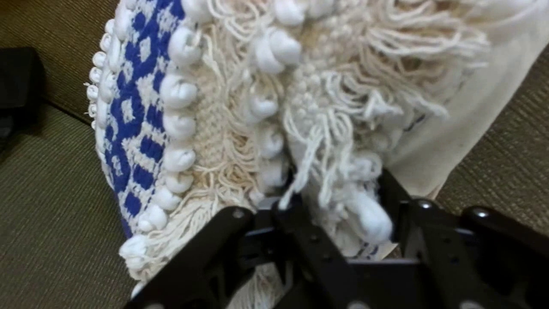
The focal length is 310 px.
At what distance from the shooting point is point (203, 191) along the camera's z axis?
170 millimetres

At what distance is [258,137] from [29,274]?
0.987 feet

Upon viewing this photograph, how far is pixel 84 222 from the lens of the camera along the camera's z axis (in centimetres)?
34.9

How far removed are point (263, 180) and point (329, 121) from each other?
4.5 cm

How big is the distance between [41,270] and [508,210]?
1.276 ft

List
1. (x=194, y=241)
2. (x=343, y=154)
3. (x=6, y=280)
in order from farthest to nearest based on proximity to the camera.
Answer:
(x=6, y=280) > (x=343, y=154) > (x=194, y=241)

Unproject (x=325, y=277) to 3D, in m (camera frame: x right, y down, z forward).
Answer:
(0.012, 0.031, 0.079)

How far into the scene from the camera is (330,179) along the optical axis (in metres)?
0.131

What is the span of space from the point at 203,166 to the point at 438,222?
0.367ft

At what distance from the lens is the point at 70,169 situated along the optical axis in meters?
0.383

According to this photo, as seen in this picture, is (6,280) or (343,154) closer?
(343,154)

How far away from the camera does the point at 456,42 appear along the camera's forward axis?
0.109 metres

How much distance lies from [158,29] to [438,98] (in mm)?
136

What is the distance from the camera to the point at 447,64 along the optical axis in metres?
0.114

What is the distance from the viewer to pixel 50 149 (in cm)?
38.4

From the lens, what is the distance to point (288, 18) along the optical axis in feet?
0.391

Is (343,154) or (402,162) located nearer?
(343,154)

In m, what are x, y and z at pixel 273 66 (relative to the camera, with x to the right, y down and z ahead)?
(-0.001, -0.036, 0.125)

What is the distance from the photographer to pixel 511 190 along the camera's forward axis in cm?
17.7

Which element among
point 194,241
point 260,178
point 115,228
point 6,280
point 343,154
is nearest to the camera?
point 194,241

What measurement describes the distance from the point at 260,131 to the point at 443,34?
0.259 feet

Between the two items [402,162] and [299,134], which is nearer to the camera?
[299,134]

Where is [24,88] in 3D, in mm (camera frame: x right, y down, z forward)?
(-291, -78, 364)
